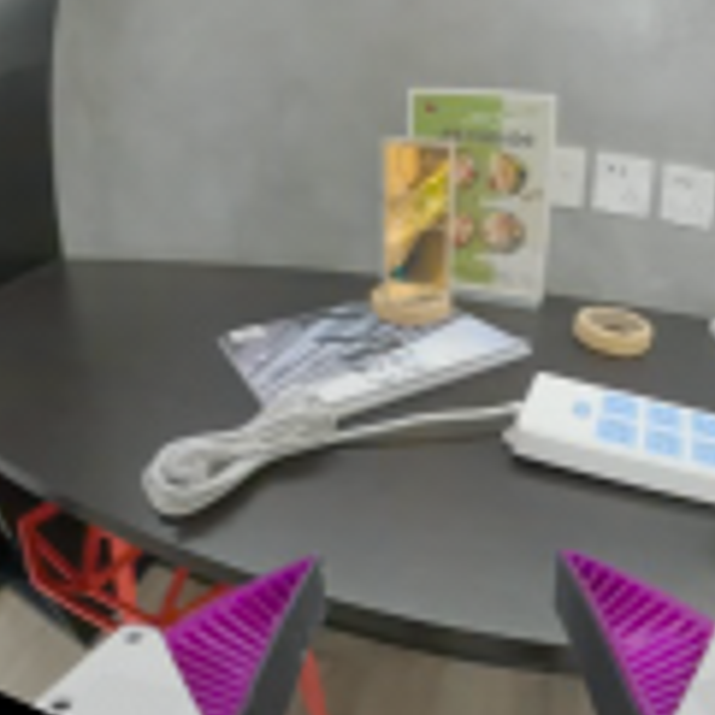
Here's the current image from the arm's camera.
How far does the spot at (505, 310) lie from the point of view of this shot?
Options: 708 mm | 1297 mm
708 mm

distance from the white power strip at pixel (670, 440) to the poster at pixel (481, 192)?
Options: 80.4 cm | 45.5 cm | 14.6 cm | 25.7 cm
45.5 cm

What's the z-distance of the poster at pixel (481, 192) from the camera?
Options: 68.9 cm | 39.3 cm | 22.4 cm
68.9 cm

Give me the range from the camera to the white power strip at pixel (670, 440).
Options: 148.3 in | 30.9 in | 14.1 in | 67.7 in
14.1 in

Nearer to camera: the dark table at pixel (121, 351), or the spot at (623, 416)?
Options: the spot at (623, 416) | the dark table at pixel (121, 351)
the spot at (623, 416)

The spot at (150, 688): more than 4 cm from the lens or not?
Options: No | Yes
Yes

